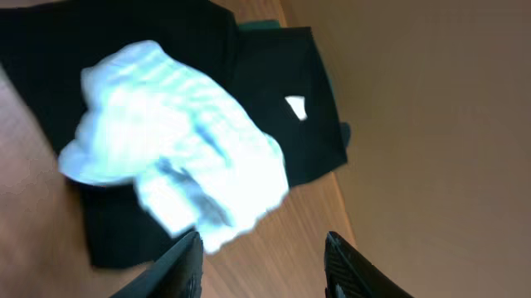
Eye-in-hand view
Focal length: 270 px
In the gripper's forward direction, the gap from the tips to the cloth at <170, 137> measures 8 cm.
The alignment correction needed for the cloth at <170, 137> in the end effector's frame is 6 cm left and 0 cm up.
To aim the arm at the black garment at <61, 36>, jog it 15 cm left and 6 cm up.
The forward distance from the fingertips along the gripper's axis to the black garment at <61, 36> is 14 cm.
